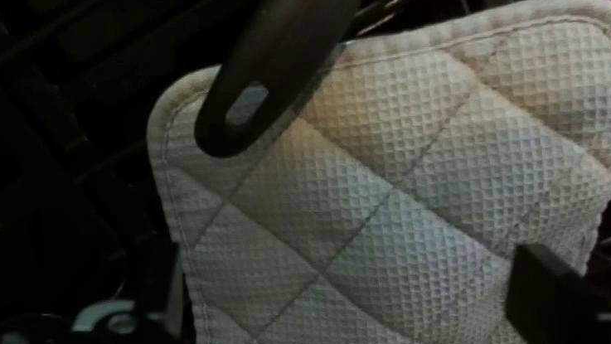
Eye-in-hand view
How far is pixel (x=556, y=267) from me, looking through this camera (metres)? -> About 0.149 m.
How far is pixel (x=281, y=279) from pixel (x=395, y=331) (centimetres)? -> About 5.6 cm.
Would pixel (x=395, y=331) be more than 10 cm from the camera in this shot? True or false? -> True.
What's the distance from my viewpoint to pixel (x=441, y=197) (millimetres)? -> About 253 mm.
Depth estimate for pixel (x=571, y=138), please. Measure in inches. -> About 9.8 in.
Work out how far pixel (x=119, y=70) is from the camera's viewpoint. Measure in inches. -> About 11.7 in.
